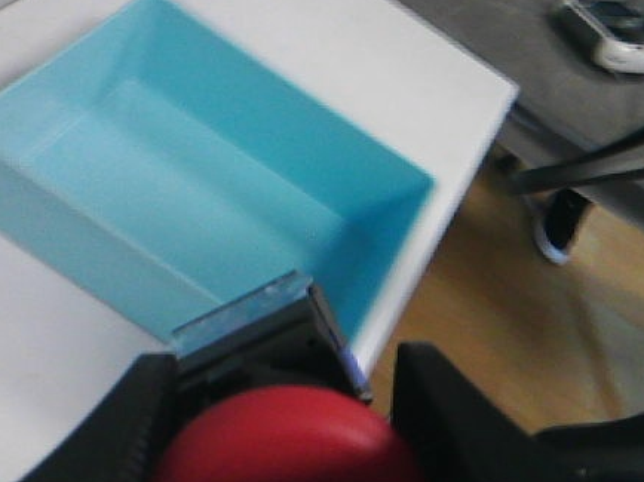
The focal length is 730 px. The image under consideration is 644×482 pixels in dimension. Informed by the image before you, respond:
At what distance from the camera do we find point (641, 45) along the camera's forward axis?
1.068 meters

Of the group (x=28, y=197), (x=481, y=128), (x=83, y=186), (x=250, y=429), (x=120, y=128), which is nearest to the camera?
(x=250, y=429)

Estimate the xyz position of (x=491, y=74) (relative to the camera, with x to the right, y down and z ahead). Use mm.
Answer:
(225, -220, 962)

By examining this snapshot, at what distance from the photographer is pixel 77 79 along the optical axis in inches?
23.41

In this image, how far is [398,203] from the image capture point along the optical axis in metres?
0.670

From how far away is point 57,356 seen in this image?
53.4cm

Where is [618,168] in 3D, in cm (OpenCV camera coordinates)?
(9.0, -2.2, 22.4)

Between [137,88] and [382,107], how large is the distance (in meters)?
0.284

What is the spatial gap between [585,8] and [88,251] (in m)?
0.864

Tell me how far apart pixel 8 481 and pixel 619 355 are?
167.2 centimetres

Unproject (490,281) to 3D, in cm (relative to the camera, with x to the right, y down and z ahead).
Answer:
(41.6, 9.8, 181.5)

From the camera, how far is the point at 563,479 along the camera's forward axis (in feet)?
0.286

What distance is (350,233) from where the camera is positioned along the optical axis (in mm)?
706

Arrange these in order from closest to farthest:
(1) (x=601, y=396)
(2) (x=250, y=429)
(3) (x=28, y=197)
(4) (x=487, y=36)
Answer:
1. (2) (x=250, y=429)
2. (3) (x=28, y=197)
3. (4) (x=487, y=36)
4. (1) (x=601, y=396)

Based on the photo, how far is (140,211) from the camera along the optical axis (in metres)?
0.622

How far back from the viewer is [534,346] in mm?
1752

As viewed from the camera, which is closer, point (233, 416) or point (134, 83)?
point (233, 416)

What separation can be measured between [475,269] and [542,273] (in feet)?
0.689

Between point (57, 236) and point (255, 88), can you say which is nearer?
point (57, 236)

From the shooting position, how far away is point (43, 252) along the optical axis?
55.5 centimetres

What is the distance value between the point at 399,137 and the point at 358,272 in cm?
21.9

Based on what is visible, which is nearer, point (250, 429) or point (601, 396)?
point (250, 429)

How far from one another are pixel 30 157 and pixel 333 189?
0.891 feet
